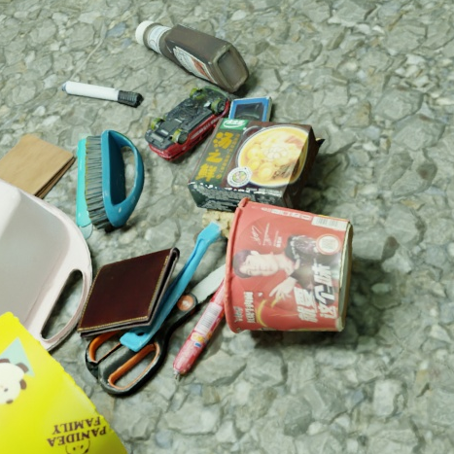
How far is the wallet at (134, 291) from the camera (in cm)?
97.6
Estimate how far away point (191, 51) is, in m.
1.153
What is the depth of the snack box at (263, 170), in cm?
98.4
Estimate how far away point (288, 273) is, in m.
0.829
